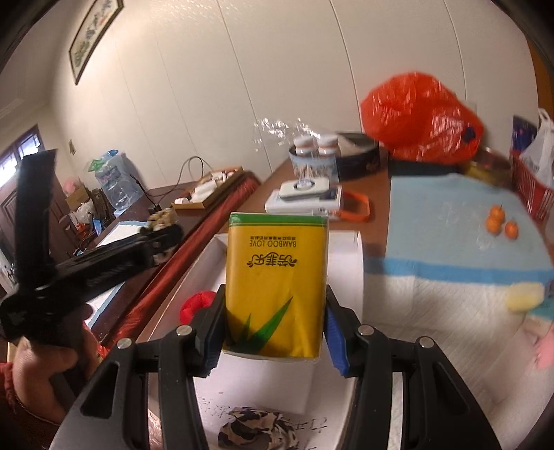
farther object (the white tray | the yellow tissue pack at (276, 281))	the white tray
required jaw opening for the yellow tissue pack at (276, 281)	1.9 inches
